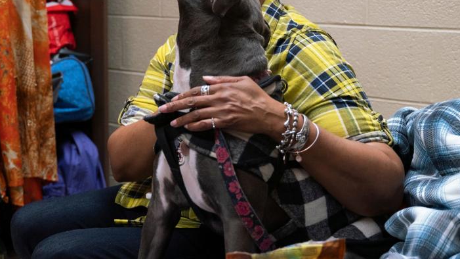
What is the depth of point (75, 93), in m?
3.084
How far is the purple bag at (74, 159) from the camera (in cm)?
307.8
